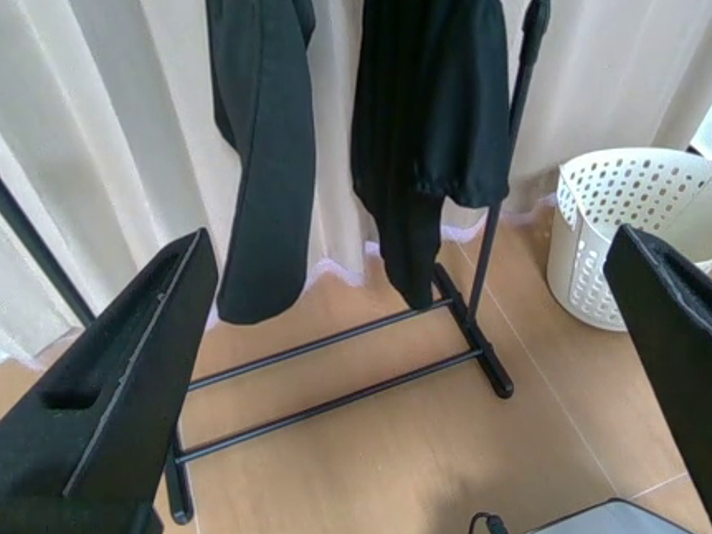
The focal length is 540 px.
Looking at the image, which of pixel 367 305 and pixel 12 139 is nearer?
pixel 12 139

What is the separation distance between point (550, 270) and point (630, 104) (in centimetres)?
47.2

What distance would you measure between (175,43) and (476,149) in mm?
598

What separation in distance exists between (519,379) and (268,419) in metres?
0.596

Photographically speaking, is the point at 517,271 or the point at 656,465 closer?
the point at 656,465

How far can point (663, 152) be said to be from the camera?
130.7 cm

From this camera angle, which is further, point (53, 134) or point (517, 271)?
point (517, 271)

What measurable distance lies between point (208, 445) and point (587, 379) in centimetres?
88.3

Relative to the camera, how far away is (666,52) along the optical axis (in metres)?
1.242

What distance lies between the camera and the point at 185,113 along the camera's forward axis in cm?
98.1

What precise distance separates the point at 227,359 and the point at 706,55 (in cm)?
142.5

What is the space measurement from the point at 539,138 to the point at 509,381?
0.600 m

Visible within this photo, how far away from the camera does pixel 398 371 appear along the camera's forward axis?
4.215 feet

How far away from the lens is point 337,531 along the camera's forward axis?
1051 millimetres

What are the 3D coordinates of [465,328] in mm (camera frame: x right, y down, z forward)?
(275, 152, 1334)

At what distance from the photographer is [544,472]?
111.0cm

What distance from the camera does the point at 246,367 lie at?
129.3 centimetres

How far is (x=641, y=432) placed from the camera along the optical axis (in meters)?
1.158

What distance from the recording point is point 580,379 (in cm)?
125.0

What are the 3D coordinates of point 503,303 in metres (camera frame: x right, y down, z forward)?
(0.393, 0.096, 1.411)

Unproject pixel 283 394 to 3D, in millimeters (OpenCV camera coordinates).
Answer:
(-170, 297, 1258)
